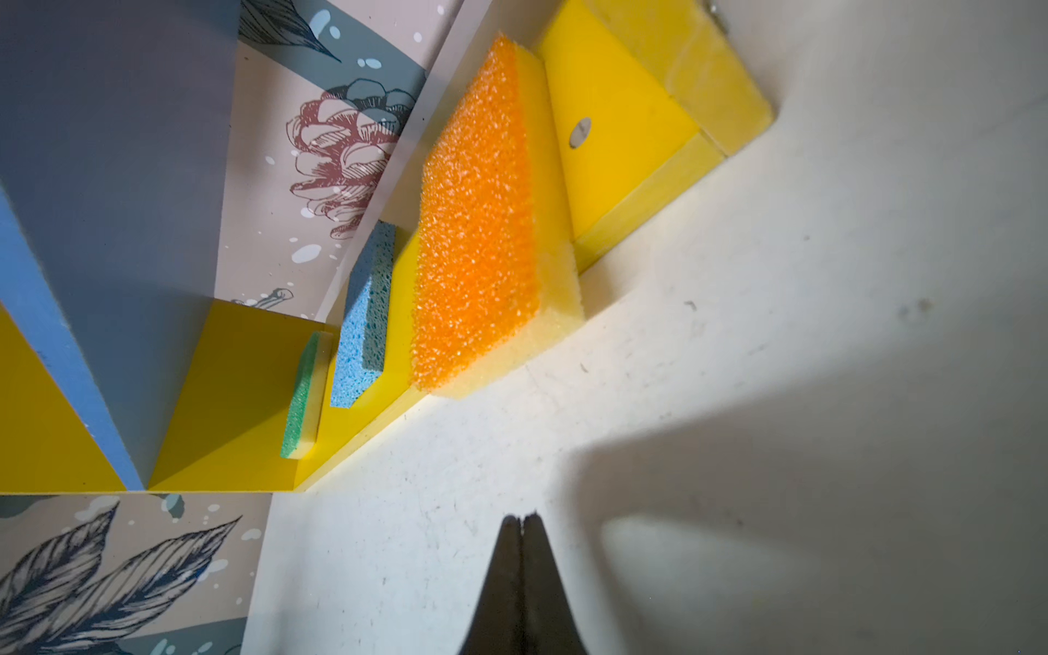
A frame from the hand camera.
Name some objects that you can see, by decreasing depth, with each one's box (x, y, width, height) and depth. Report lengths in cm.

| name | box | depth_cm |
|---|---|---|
| yellow wooden shelf | [149, 233, 275, 260] | 39.5 |
| green and yellow sponge | [281, 331, 53, 128] | 36.9 |
| blue sponge | [330, 222, 66, 186] | 23.8 |
| orange sponge | [413, 35, 170, 362] | 10.5 |
| yellow wooden shelf | [538, 0, 234, 272] | 9.9 |

